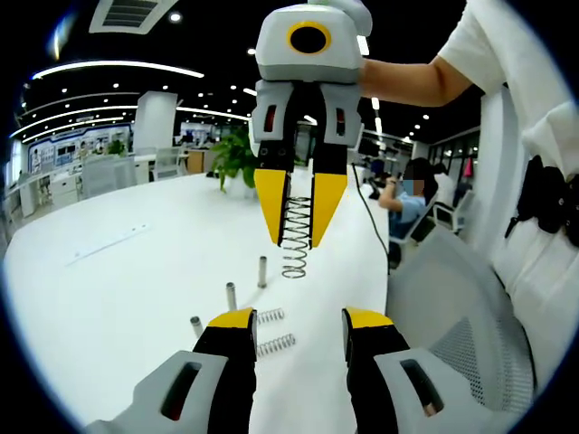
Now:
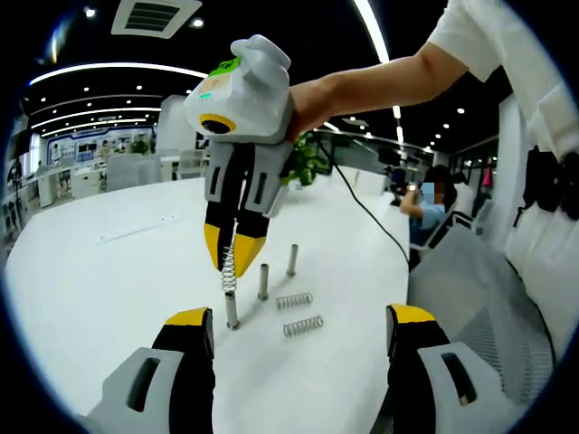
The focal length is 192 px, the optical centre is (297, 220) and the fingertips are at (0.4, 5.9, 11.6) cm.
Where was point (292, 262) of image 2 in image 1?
[262, 274]
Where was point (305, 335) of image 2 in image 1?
[276, 355]
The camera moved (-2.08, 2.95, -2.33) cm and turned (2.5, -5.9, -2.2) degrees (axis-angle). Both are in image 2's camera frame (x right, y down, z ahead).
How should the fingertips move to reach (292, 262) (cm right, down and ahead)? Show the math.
Same point in image 1: (262, 274)
Lens distortion: too large to triangulate
Estimated depth ≈ 32.8 cm
Right of the camera = (x - centre x) * depth / focal length = (292 - 297) * 32.8 / 192 = -0.9 cm
Down from the camera = (y - centre y) * depth / focal length = (262 - 220) * 32.8 / 192 = 7.2 cm
Offset = (right, down, depth) - fingertips = (-0.9, 7.2, 32.8) - (0.4, 5.9, 11.6) = (-1.3, 1.3, 21.2) cm
Would closing now pinch that exact spot? no
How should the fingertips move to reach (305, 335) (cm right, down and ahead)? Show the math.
Same point in image 1: (276, 355)
Lens distortion: too large to triangulate
Estimated depth ≈ 21.4 cm
Right of the camera ≈ 1.0 cm
Down from the camera ≈ 14.7 cm
Offset = (right, down, depth) - fingertips = (1.0, 14.7, 21.4) - (0.4, 5.9, 11.6) = (0.6, 8.8, 9.8) cm
Would closing now pinch that exact spot? no
